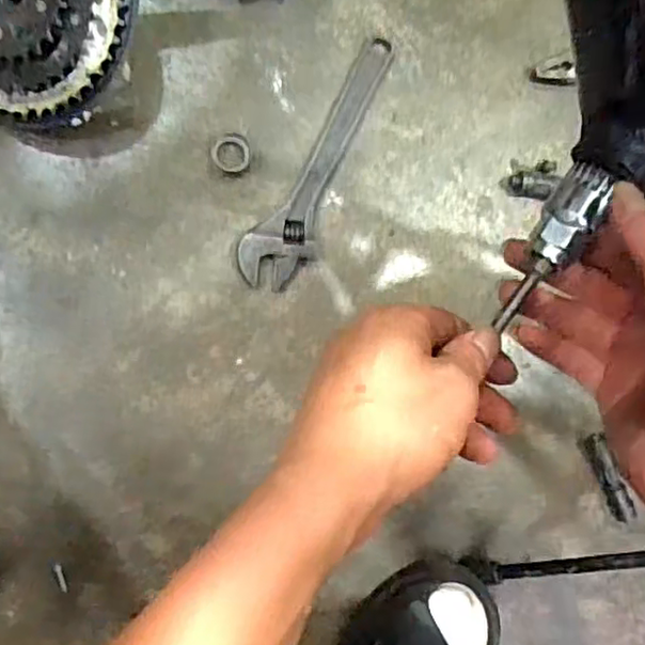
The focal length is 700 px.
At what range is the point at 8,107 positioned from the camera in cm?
52.6

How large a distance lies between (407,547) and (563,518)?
0.486 ft

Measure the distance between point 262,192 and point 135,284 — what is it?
0.13 m

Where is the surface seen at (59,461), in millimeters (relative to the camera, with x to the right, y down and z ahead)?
(-210, 111, 556)

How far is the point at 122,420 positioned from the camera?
0.56 m

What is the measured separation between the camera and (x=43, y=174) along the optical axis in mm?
559

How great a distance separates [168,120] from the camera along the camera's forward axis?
577 millimetres

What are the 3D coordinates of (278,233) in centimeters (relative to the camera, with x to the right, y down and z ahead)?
(-3.7, -7.4, 57.9)

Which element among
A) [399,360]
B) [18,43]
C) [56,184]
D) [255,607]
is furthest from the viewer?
[56,184]

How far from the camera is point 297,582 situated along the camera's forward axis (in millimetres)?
248

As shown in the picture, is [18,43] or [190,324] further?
[190,324]

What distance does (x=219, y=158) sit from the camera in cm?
58.0

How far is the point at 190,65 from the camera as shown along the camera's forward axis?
58.1 centimetres

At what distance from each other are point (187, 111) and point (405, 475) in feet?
1.36

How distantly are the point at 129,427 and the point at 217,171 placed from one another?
0.22 metres

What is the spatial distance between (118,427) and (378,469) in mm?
355

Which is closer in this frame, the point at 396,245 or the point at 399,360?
the point at 399,360

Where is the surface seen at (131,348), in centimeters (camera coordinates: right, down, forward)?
(-15.5, 2.1, 56.8)

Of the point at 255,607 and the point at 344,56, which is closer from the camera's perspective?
the point at 255,607

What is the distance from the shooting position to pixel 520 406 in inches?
25.20

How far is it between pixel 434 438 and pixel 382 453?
0.02 meters

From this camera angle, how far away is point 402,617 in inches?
22.12

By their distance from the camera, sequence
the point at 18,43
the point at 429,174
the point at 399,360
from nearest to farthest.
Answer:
the point at 399,360 < the point at 18,43 < the point at 429,174
